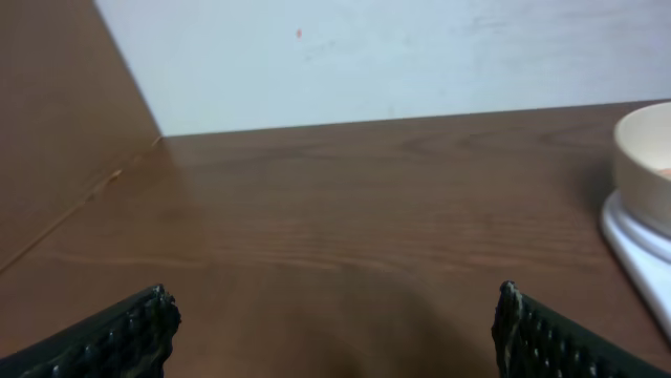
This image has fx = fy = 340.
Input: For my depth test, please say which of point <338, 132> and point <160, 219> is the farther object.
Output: That would be point <338, 132>.
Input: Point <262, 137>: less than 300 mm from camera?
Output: No
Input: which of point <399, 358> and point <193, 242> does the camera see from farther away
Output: My answer is point <193, 242>.
